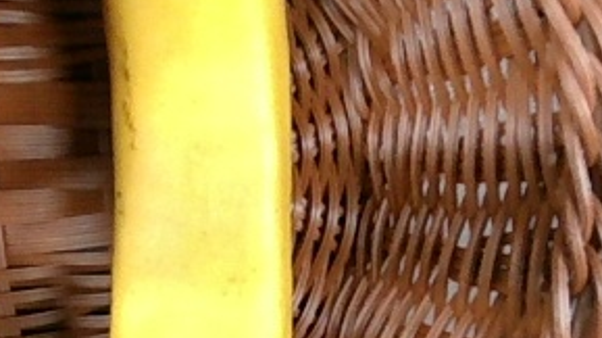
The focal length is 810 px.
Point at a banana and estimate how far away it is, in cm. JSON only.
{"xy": [194, 238], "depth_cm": 13.4}
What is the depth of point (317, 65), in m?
0.191
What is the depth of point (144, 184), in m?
0.135
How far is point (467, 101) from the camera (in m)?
0.164
